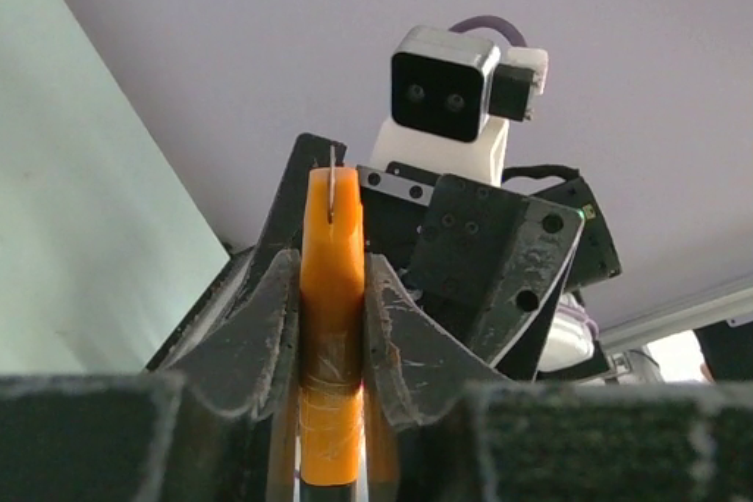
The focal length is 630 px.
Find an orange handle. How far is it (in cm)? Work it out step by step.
Pixel: (333, 267)
Edge pixels: (330, 485), (334, 196)
Size in pixels = √((334 - 330)² + (485 - 196)²) = 289 px
Physical size ≈ 5.2 cm
Distance = focal length · physical size / size in pixels = 630 · 5.2 / 289 = 11.3 cm
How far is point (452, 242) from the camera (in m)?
0.258
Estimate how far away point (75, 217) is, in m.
0.605
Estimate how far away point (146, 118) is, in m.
0.800
